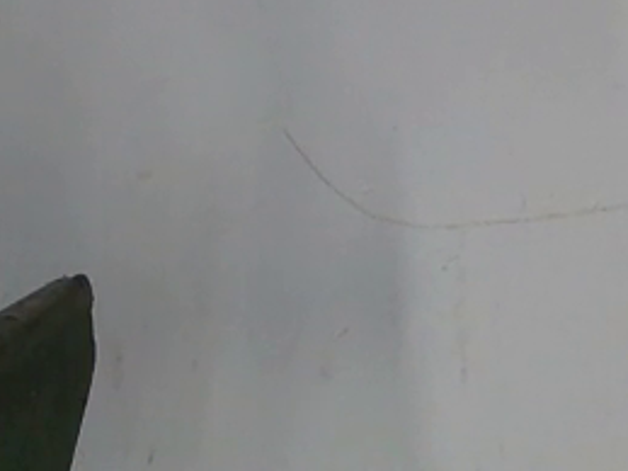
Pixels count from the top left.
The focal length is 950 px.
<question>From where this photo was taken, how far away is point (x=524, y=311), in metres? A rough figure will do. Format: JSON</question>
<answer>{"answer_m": 0.24}</answer>
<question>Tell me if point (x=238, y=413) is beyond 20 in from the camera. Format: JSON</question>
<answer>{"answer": false}</answer>
